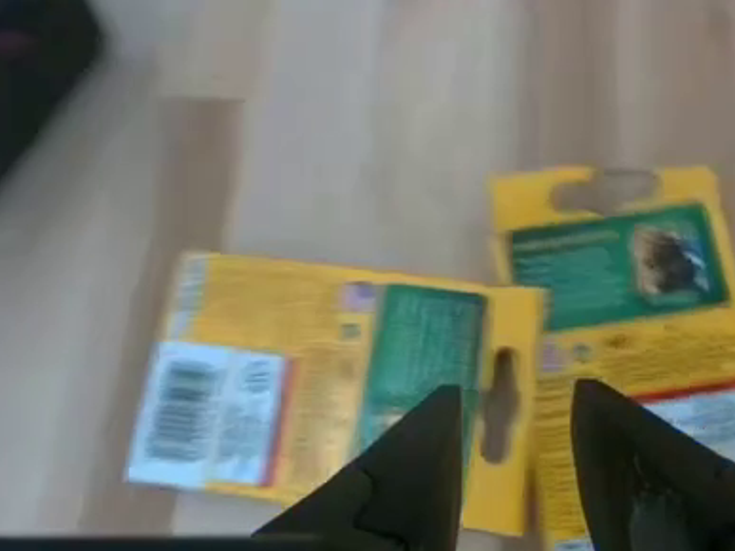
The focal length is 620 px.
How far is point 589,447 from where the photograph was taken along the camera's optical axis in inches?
3.48

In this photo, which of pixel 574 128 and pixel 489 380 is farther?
pixel 574 128

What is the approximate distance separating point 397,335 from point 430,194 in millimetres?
54

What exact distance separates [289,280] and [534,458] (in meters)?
0.09

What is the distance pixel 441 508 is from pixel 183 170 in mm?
185

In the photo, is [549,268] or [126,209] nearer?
[549,268]

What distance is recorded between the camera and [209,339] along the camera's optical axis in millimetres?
197

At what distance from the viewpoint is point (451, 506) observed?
0.274 ft

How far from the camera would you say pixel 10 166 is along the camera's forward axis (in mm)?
235

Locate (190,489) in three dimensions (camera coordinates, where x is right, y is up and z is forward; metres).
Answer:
(-0.052, -0.065, 0.194)

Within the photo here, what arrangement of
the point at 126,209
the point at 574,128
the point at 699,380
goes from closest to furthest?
the point at 699,380 < the point at 574,128 < the point at 126,209

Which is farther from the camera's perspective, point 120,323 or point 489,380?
point 120,323

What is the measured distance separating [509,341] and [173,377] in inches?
4.02

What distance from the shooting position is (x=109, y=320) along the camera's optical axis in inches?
8.59

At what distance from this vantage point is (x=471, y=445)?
16.9 centimetres

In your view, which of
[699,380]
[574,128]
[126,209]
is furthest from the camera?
[126,209]

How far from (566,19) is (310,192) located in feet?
0.37

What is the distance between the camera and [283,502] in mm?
177

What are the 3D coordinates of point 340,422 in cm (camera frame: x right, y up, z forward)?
(-0.7, -4.2, 17.7)

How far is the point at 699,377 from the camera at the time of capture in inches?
6.53

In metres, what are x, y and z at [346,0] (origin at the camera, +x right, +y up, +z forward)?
(-0.007, 0.104, 0.241)

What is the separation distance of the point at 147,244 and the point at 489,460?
0.14 meters

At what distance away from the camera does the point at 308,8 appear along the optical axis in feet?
0.80
